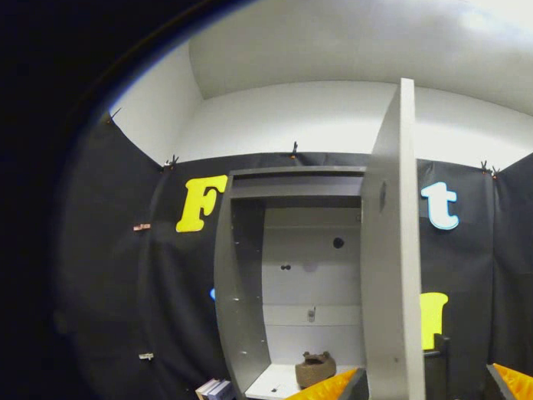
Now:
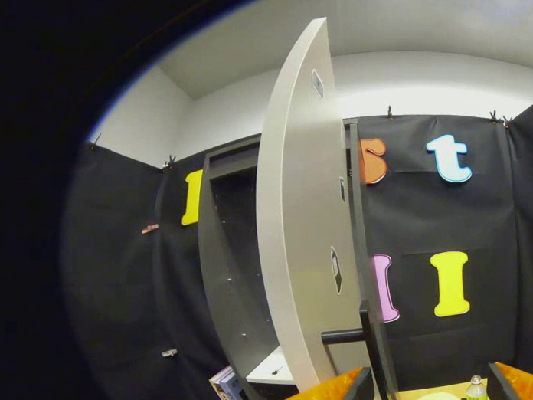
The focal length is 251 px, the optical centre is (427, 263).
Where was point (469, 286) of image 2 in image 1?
[448, 325]
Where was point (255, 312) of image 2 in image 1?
[251, 333]
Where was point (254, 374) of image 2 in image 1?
[252, 390]
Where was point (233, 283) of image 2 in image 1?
[238, 303]
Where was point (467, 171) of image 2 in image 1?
[455, 219]
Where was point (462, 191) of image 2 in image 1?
[449, 238]
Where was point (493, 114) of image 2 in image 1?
[484, 164]
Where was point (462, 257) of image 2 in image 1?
[444, 298]
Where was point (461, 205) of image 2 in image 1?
[446, 251]
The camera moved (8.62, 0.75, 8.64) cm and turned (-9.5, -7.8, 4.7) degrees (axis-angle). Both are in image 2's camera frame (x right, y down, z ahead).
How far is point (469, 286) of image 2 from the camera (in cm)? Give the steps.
Match in image 1: (448, 325)
Lens distortion: too large to triangulate
Depth ≈ 107.6 cm
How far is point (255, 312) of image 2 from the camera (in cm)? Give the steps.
Match in image 1: (251, 333)
Lens distortion: too large to triangulate
Depth ≈ 60.5 cm
